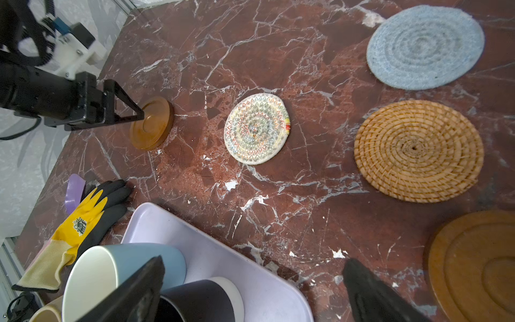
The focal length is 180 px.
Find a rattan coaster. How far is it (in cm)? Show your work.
Location: (419, 153)
Edge pixels: (419, 100), (419, 202)
Apparent size = 202 - 100 = 102 px
Physical size ~ 10.6 cm
Distance = focal length * physical size / apparent size = 180 * 10.6 / 102 = 18.7 cm
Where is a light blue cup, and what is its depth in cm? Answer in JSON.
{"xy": [106, 264], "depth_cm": 20.6}
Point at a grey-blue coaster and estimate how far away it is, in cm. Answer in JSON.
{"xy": [426, 46], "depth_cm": 21.2}
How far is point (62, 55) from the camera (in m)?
0.270
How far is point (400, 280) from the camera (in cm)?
17.3
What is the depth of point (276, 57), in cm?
30.0
